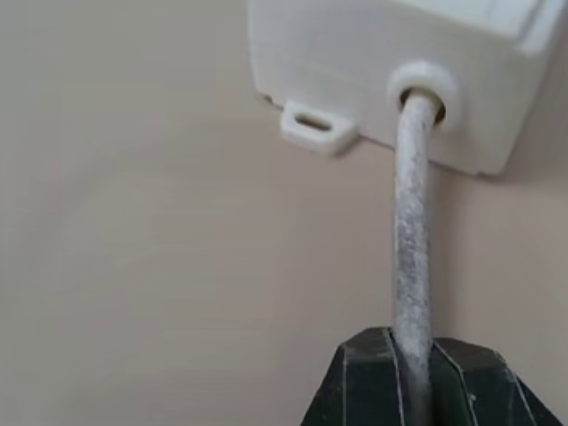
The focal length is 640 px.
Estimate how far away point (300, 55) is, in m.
0.13
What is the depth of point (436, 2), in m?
0.12
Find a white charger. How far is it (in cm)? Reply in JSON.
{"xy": [378, 4], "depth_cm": 12.0}
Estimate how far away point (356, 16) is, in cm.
12.3
